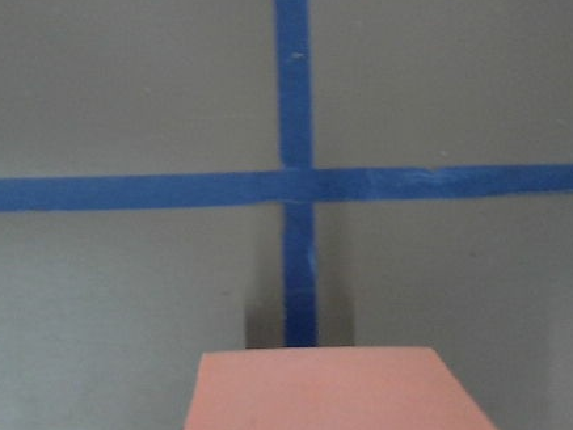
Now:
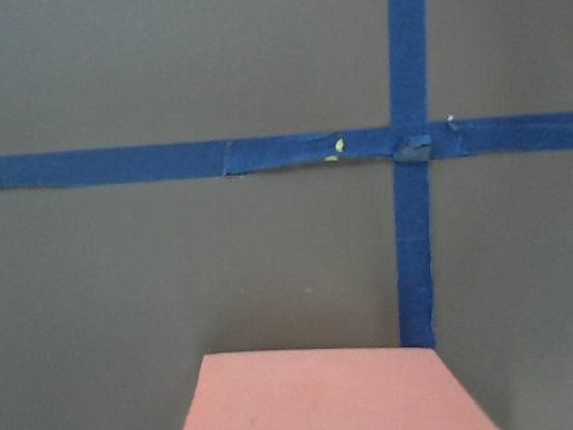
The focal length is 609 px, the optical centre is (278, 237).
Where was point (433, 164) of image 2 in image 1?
out of view
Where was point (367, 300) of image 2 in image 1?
out of view
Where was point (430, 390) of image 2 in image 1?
moved
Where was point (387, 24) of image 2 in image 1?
out of view
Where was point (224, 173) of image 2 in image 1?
out of view
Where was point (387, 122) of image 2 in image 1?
out of view
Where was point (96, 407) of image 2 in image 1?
out of view
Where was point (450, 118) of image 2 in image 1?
out of view
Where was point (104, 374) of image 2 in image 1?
out of view
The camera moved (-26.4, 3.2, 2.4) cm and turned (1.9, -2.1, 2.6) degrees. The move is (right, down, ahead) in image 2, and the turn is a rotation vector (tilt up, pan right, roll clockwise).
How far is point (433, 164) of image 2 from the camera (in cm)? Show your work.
Same point in image 1: out of view, so can't triangulate
Depth by eye ≈ 16.5 cm
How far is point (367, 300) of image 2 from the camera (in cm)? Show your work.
Same point in image 1: out of view, so can't triangulate
Depth by eye ≈ 16.7 cm
